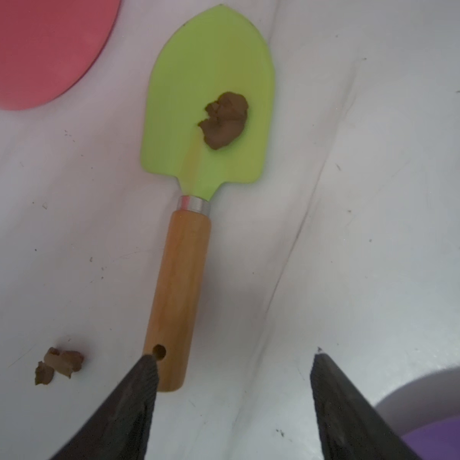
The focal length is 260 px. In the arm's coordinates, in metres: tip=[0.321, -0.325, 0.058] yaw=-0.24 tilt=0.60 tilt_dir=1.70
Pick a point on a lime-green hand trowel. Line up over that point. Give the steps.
Lime-green hand trowel: at (214, 58)
Spot straight below the gripper: (255, 331)
Gap right in the picture ≈ -0.020 m
Gap up in the picture ≈ 0.140 m
Picture right, in the arm's axes = (cos(yaw), sin(yaw)) = (cos(-0.24), sin(-0.24)) = (0.971, -0.238)
Picture up, in the arm's axes = (-sin(yaw), cos(yaw)) = (0.238, 0.971)
Move = gap right · picture right + gap up · picture up = -0.020 · (0.971, -0.238) + 0.140 · (0.238, 0.971) = (0.014, 0.141) m
Target = tip + move = (0.321, -0.325) + (0.014, 0.141) = (0.335, -0.184) m
Distance to move = √(0.014² + 0.141²) = 0.142 m
Lined up before the move (within 0.02 m)? 0.142 ≥ 0.02, so no
